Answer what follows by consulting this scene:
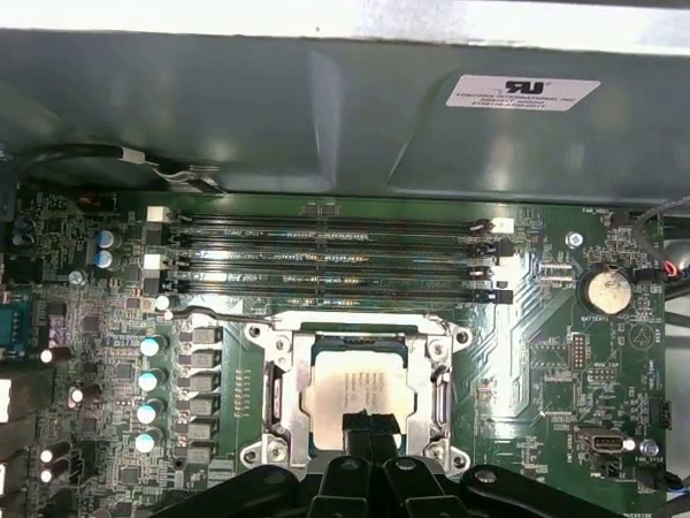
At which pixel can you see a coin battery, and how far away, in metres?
(606, 290), 0.208 metres

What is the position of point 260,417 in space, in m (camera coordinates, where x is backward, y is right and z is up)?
(-0.206, -0.038, -0.072)

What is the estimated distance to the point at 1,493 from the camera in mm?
187

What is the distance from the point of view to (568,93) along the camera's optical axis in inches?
4.04

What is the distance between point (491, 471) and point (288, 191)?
14.6 centimetres

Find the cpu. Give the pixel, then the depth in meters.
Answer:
(360,389), 0.200 meters

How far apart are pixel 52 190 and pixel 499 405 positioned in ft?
0.76

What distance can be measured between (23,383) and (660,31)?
23.1 cm

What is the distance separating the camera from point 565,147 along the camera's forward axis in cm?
14.1

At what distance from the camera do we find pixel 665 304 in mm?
228

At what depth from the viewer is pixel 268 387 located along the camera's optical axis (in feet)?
0.66

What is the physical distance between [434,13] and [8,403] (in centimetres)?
20.5

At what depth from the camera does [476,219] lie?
21.2 cm

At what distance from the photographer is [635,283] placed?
0.700 ft

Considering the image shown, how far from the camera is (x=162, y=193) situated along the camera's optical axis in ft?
0.70

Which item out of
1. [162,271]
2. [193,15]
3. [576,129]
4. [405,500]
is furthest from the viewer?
[162,271]

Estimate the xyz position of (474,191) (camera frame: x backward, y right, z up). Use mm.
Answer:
(-204, 58, 30)

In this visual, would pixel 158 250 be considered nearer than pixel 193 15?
No

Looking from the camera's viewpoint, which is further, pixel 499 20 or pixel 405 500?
pixel 405 500
